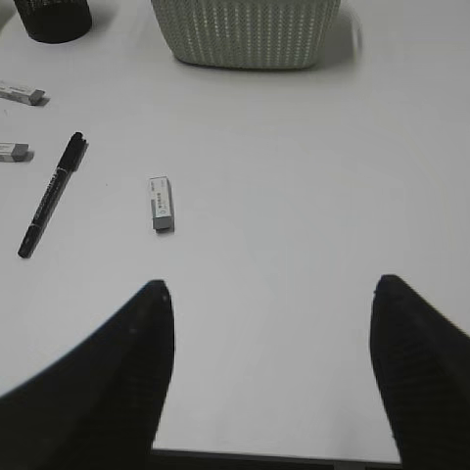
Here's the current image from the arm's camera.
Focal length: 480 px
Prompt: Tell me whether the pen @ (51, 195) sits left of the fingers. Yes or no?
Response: Yes.

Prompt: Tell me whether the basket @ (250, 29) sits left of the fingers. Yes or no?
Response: Yes.

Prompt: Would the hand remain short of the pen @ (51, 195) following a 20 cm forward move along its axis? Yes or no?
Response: Yes.

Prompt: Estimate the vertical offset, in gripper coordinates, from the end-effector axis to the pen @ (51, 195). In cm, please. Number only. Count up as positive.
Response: -8.2

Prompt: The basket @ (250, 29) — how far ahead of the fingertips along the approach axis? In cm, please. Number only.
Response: 42.9

